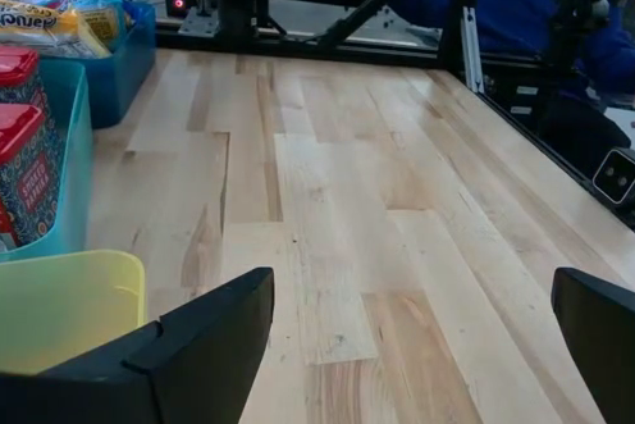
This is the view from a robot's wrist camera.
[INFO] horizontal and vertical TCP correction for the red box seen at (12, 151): Left: 19.9 cm / up: 1.2 cm
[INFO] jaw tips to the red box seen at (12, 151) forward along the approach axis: 11.2 cm
